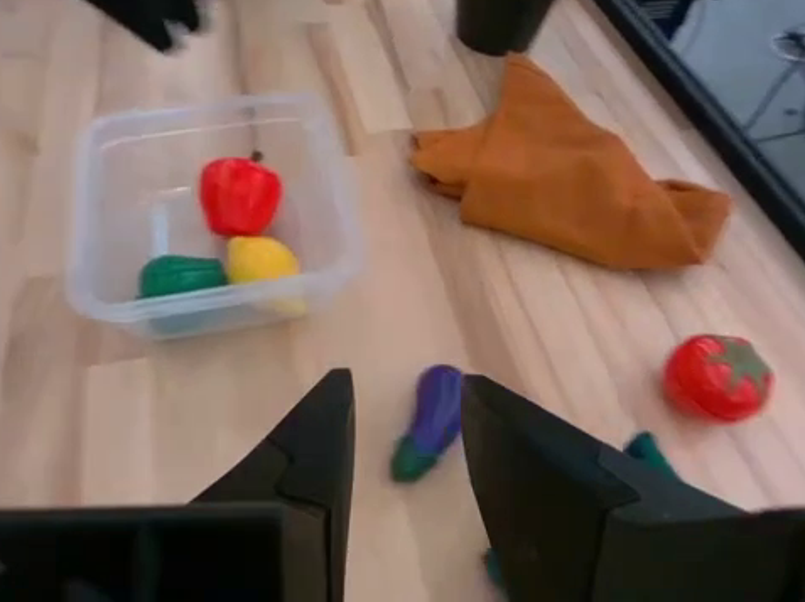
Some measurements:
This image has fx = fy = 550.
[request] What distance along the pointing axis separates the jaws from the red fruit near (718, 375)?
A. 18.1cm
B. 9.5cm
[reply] A. 18.1cm
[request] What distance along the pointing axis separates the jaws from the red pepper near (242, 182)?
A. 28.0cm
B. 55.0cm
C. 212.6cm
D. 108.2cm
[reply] A. 28.0cm
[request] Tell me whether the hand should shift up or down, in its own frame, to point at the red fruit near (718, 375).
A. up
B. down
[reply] B. down
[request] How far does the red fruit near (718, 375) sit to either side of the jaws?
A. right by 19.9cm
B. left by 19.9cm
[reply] A. right by 19.9cm
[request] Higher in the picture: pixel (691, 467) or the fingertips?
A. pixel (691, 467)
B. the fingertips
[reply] B. the fingertips
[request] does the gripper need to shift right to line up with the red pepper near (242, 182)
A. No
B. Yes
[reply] A. No
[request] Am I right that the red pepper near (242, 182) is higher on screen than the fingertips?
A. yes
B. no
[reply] A. yes
